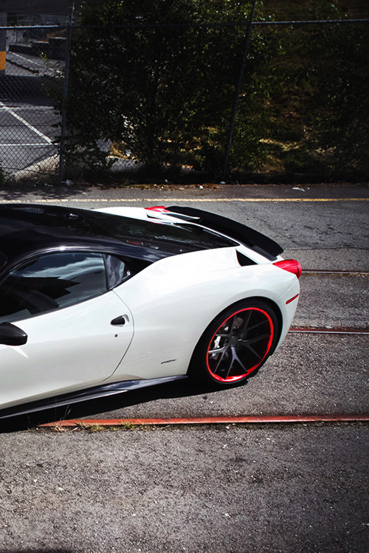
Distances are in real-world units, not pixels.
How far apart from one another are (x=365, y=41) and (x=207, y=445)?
943 cm

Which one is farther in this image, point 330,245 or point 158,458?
point 330,245

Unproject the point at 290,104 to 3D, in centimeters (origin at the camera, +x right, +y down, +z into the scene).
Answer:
(308, -499, 1742)

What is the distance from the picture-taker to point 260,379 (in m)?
4.86

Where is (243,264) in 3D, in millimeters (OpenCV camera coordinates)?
(454, -90, 4582)

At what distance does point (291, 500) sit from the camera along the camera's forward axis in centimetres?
355

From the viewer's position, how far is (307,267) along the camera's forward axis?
7.28m

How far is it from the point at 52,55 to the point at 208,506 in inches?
374

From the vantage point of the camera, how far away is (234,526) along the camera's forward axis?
3.32m

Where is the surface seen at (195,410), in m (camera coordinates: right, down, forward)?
(0.08, 0.97, 4.35)

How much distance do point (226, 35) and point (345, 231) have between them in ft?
13.1

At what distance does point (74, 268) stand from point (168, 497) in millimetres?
1494

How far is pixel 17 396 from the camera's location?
11.8 feet

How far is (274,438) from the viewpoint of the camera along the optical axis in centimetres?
413

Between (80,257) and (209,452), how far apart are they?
5.00 feet

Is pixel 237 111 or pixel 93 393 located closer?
pixel 93 393

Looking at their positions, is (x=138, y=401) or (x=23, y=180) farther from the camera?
(x=23, y=180)

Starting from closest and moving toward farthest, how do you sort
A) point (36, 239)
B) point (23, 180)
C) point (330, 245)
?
point (36, 239)
point (330, 245)
point (23, 180)

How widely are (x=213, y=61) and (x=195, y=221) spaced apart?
19.2 ft

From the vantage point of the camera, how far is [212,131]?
11.1 m

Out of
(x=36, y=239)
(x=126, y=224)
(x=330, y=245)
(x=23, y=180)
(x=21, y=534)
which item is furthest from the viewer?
(x=23, y=180)

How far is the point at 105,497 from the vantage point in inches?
135

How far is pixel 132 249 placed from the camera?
4086 mm
